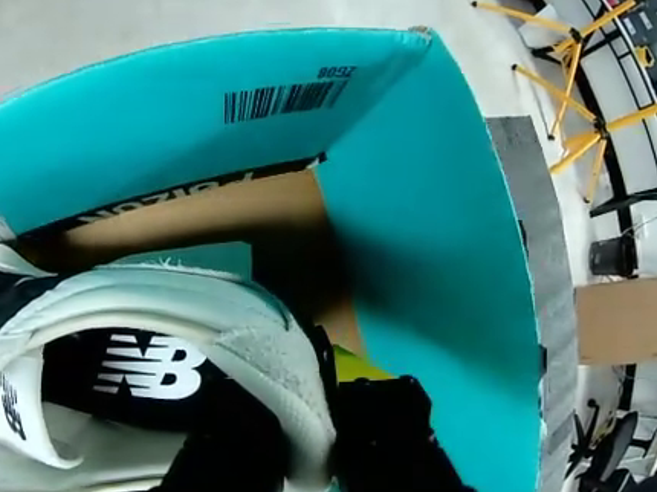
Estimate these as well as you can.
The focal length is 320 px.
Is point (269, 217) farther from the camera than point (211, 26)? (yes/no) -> no
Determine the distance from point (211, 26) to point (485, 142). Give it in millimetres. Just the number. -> 1292
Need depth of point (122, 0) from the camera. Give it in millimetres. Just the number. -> 849
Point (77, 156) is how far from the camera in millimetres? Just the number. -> 84
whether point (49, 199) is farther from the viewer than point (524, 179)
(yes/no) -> no
